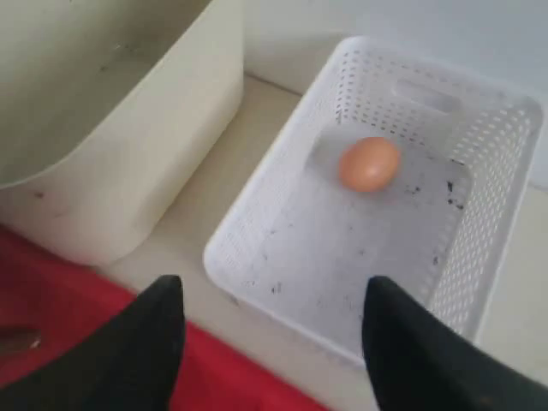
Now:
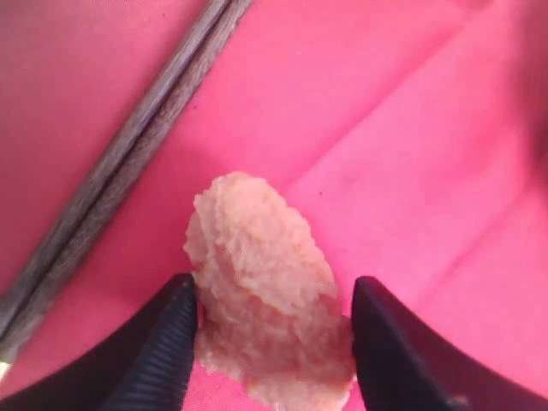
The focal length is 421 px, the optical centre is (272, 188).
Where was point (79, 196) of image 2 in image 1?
out of view
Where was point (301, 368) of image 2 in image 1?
out of view
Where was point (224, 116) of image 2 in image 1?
out of view
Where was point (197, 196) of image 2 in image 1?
out of view
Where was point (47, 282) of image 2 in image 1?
out of view
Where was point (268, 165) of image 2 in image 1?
out of view
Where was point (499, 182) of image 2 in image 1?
out of view
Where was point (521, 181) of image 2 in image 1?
out of view
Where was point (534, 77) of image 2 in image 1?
out of view
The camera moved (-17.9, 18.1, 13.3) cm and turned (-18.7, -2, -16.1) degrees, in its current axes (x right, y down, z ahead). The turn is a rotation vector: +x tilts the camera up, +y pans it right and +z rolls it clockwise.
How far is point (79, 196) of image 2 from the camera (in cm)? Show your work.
In image 1: out of view, so can't triangulate
Estimated depth ≈ 13.2 cm
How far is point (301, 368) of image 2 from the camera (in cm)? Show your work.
In image 1: out of view, so can't triangulate
Estimated depth ≈ 10.5 cm
